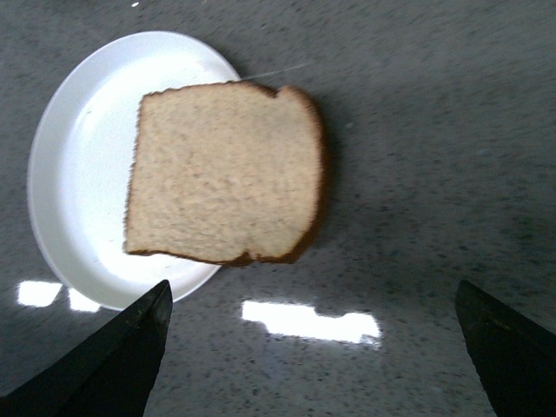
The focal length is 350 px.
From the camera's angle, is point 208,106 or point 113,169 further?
point 113,169

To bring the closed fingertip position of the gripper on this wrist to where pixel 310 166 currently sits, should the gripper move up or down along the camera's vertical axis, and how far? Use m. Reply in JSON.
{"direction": "up", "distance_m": 0.045}

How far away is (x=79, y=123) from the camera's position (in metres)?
0.262

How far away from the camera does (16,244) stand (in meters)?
0.282

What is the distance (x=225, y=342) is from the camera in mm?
216

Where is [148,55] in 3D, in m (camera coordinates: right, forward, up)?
(-0.092, 0.242, 0.111)

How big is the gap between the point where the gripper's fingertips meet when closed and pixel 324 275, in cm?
10.3

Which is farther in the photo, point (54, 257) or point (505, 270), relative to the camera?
point (54, 257)

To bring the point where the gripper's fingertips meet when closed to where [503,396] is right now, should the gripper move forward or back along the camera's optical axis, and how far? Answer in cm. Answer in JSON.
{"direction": "back", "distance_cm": 1.8}

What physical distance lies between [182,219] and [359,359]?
12.8 centimetres

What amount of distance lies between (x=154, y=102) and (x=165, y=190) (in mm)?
61

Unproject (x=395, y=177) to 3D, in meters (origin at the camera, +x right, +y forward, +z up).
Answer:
(0.066, 0.193, 0.020)

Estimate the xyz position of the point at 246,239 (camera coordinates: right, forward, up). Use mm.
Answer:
(-17, 180, -14)

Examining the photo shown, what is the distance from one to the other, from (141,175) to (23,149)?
0.145 metres

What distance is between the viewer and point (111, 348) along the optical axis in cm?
7.1

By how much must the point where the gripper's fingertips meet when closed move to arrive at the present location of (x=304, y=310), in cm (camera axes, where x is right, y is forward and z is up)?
(0.7, 10.2, -3.5)

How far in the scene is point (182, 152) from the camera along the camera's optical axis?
0.690 feet

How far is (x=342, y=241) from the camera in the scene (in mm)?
200

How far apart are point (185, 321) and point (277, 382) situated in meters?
0.071

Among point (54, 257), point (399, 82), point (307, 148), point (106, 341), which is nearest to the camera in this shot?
point (106, 341)

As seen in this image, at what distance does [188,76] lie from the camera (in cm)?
23.5

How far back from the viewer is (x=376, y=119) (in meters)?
0.199

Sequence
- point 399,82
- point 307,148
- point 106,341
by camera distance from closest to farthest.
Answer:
point 106,341 → point 307,148 → point 399,82

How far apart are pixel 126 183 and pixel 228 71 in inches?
4.28

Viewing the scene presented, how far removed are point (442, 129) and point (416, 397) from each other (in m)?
0.143

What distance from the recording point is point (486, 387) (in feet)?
0.292

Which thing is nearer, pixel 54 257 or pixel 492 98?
pixel 492 98
